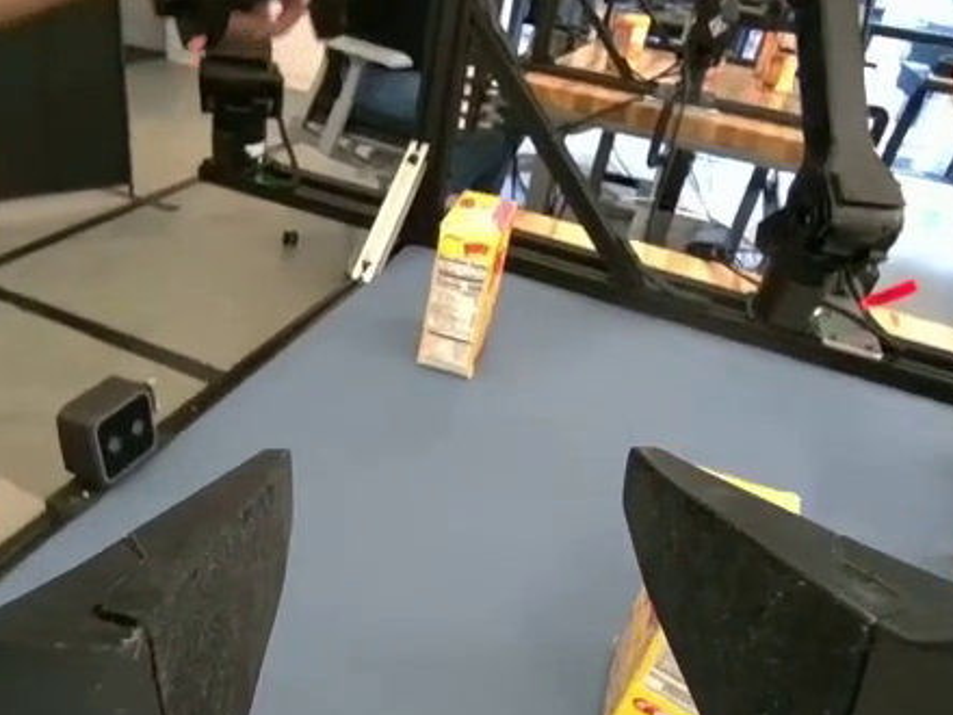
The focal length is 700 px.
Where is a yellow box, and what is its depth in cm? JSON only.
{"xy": [479, 222], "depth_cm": 49.1}
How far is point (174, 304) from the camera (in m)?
2.248
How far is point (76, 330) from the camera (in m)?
2.067
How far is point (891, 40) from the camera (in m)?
3.524
